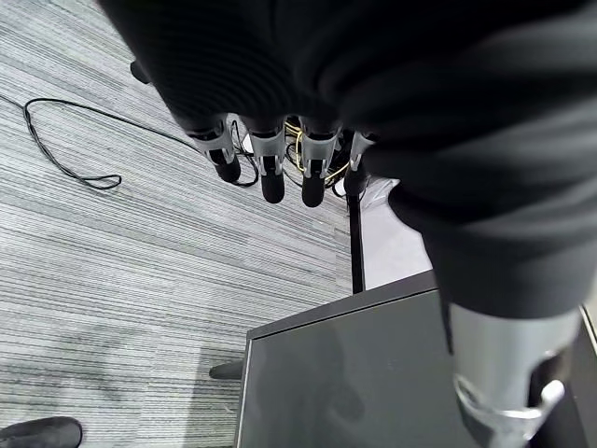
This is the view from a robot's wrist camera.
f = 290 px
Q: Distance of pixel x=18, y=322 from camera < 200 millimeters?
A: no
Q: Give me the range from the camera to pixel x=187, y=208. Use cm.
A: Roughly 70.3 centimeters.
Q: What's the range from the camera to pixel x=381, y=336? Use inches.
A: Around 10.2 inches.
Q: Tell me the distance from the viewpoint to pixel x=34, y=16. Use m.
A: Around 0.631 meters.
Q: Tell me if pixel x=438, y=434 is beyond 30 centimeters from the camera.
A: no
